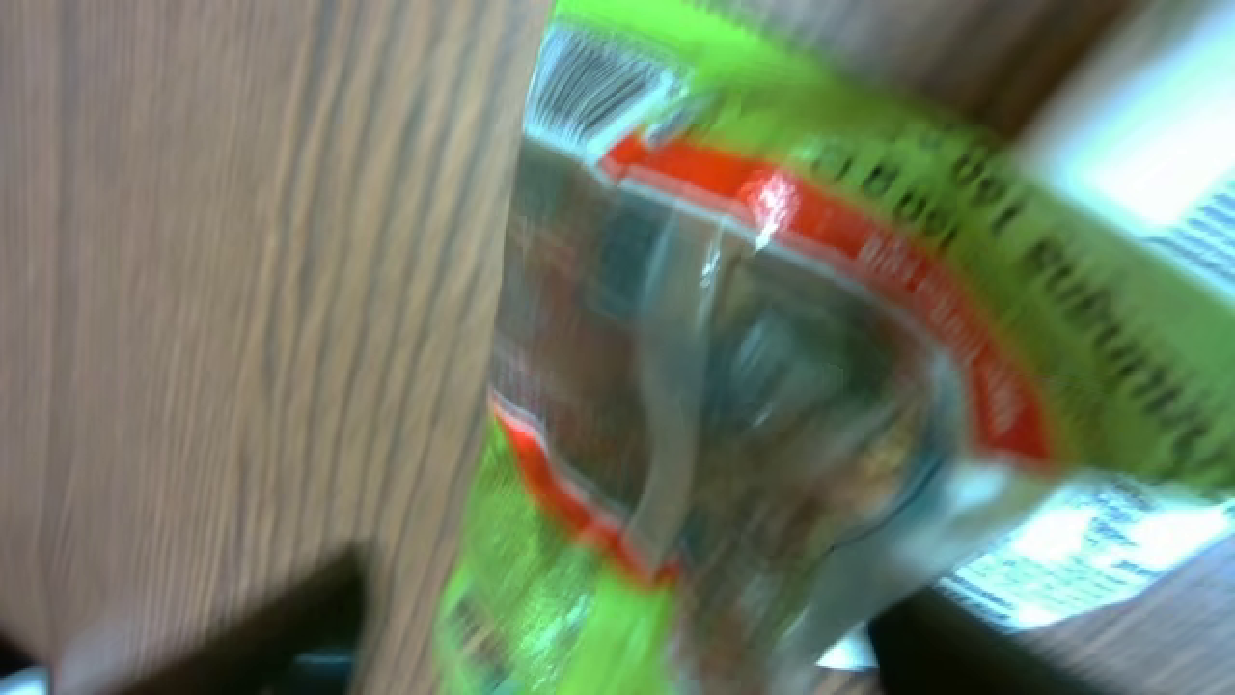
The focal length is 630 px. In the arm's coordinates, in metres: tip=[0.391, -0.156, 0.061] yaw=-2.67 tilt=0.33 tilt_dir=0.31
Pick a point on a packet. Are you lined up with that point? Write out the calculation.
Packet: pixel (830, 338)
Going straight down, the gripper lands at: (681, 429)
Error right in the picture ≈ 0.028 m
Error up in the picture ≈ 0.024 m
Picture right, in the arm's axes = (cos(yaw), sin(yaw)) = (cos(-2.67), sin(-2.67)) = (-0.891, -0.454)
Picture up, in the arm's axes = (-sin(yaw), cos(yaw)) = (0.454, -0.891)
Move = error right × picture right + error up × picture up = 0.028 × (-0.891, -0.454) + 0.024 × (0.454, -0.891) = (-0.014, -0.034) m
New position = tip + move = (0.391, -0.156) + (-0.014, -0.034) = (0.377, -0.190) m
Distance to move = √((-0.014)² + (-0.034)²) = 0.037 m
Lined up (within 0.02 m)? 0.037 ≥ 0.02, so no
